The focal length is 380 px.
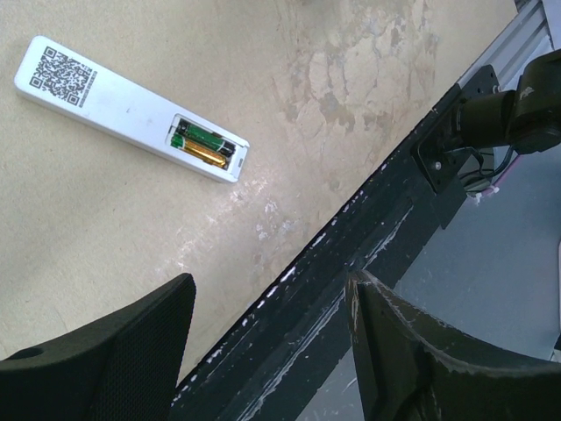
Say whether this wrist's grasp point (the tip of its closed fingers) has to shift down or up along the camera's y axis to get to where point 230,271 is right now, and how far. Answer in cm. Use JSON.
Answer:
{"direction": "down", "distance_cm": 2.5}

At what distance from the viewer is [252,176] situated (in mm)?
320

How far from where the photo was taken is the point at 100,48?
25.5 centimetres

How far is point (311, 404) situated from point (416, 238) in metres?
0.213

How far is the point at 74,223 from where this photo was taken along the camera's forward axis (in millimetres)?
251

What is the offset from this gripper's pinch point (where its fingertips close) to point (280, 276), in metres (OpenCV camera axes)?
(0.003, 0.034, 0.192)

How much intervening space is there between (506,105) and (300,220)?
0.261 m

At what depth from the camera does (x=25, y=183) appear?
0.774 feet

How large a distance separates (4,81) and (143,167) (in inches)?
3.61

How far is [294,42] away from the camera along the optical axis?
1.109 ft

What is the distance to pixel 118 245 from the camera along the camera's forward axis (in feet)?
0.872

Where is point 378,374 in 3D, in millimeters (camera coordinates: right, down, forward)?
(28, 46, 105)

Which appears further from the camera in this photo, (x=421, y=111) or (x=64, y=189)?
(x=421, y=111)

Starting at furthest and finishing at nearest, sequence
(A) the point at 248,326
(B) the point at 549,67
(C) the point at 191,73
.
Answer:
(B) the point at 549,67, (A) the point at 248,326, (C) the point at 191,73

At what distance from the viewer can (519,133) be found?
37.0cm

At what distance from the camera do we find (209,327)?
0.305 m

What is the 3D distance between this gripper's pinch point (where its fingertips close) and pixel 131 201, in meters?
0.162

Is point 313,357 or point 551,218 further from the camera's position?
point 551,218

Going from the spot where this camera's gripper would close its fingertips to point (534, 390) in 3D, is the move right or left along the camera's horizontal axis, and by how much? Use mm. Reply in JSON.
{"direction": "right", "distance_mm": 32}

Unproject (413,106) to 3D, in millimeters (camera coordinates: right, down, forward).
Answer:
(154, -120, 428)

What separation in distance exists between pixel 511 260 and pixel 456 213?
164mm

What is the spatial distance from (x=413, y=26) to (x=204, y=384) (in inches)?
16.81

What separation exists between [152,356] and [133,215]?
0.188 meters

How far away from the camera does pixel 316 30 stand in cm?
35.0

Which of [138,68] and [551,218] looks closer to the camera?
[138,68]

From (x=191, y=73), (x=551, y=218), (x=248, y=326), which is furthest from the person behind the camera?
(x=551, y=218)

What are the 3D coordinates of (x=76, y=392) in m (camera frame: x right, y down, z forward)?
(-0.035, 0.031, 0.065)
